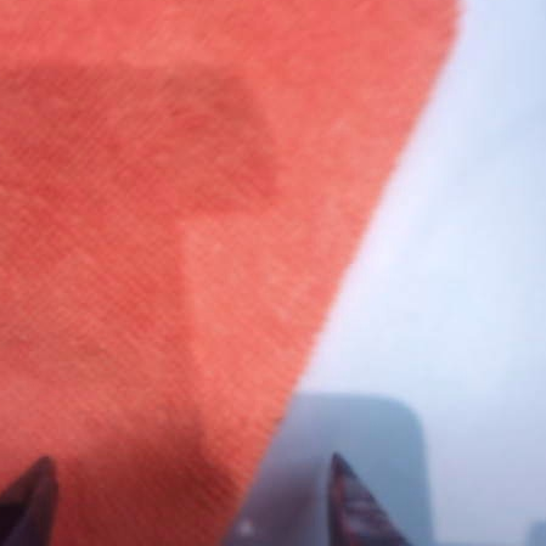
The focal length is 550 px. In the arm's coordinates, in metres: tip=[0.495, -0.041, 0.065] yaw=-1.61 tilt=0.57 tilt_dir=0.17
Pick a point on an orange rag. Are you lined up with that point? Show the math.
Orange rag: pixel (118, 168)
Spot straight below the gripper: (202, 456)
Offset right in the image: about -0.017 m
Offset up in the image: about 0.054 m
Image right, in the arm's axes = (cos(yaw), sin(yaw)) = (cos(-1.61), sin(-1.61)) = (-0.039, -0.999)
Image up, in the arm's axes = (-sin(yaw), cos(yaw)) = (0.999, -0.039)
Move = offset right * image right + offset up * image up = -0.017 * (-0.039, -0.999) + 0.054 * (0.999, -0.039) = (0.055, 0.015) m
New position = tip + move = (0.495, -0.041) + (0.055, 0.015) = (0.550, -0.026) m
Length of the move = sqrt(0.055^2 + 0.015^2) = 0.057 m
Lined up (within 0.02 m)? 0.057 >= 0.02, so no
